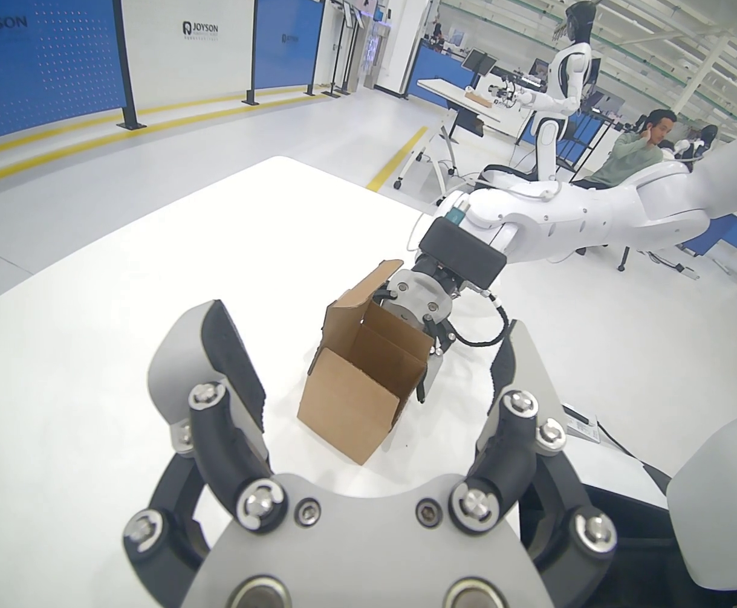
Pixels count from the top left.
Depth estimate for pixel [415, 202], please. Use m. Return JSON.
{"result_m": 2.32}
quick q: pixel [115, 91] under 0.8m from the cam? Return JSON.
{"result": false}
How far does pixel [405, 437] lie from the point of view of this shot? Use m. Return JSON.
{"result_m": 0.30}
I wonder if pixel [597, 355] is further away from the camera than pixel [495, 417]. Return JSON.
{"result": true}
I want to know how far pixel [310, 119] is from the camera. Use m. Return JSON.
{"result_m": 3.15}
